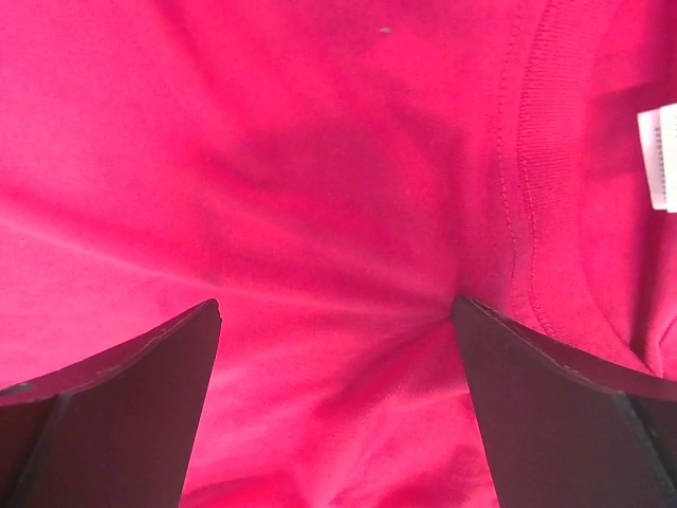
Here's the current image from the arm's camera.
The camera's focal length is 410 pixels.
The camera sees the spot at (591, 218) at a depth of 0.131 meters.
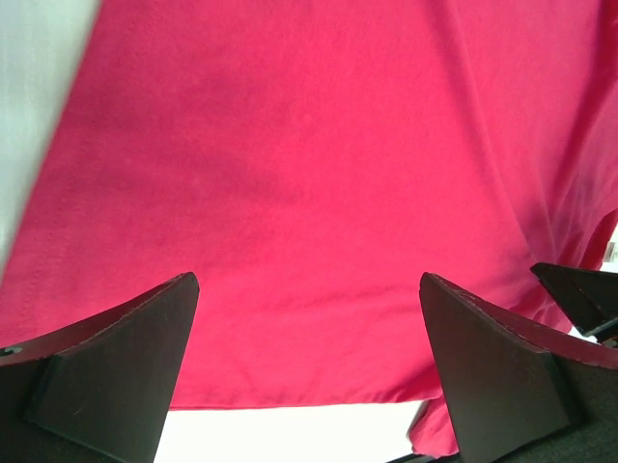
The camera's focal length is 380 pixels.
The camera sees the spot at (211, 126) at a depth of 0.194 meters.
